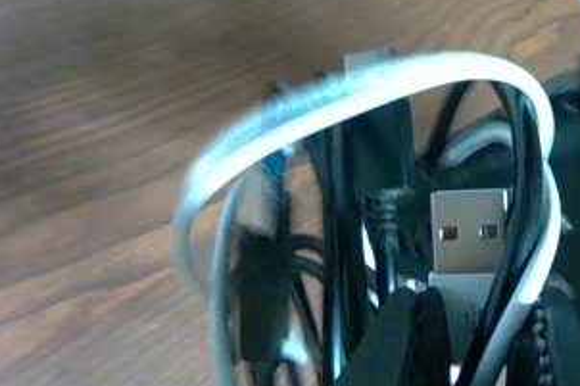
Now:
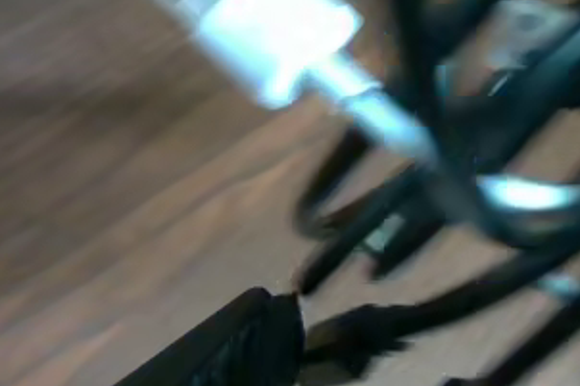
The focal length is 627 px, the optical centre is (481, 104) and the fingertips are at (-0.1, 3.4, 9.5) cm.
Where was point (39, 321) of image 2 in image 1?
out of view
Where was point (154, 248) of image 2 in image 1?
out of view
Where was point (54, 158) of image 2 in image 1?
out of view
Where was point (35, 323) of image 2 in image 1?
out of view
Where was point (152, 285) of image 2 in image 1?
out of view
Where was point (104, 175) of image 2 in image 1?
out of view
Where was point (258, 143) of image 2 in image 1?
[128, 253]
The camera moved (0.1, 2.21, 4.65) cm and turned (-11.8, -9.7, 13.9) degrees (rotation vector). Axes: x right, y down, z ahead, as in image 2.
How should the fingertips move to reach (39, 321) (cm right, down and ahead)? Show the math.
Same point in image 1: out of view, so can't triangulate
Estimated depth ≈ 23.4 cm
Right of the camera ≈ -16.8 cm
Down from the camera ≈ 8.2 cm
From the fingertips = (right, down, depth) - fingertips = (-16.8, 8.2, 23.4) - (-0.1, 3.4, 9.5) = (-16.7, 4.8, 13.9) cm
Is that point where the fingertips would close? no
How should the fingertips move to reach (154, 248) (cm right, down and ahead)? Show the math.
Same point in image 1: out of view, so can't triangulate
Estimated depth ≈ 26.2 cm
Right of the camera ≈ -13.8 cm
Down from the camera ≈ 6.1 cm
From the fingertips = (right, down, depth) - fingertips = (-13.8, 6.1, 26.2) - (-0.1, 3.4, 9.5) = (-13.7, 2.7, 16.7) cm
Is that point where the fingertips would close? no
